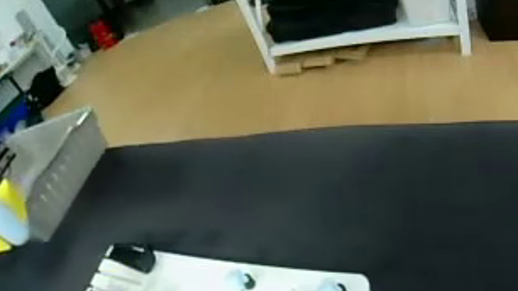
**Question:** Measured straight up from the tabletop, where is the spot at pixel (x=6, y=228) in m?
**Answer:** 0.161 m.

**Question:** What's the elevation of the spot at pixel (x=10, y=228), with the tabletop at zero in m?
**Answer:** 0.159 m.

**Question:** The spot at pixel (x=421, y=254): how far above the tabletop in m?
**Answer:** 0.000 m.

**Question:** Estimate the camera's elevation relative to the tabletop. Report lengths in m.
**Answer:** 0.260 m.

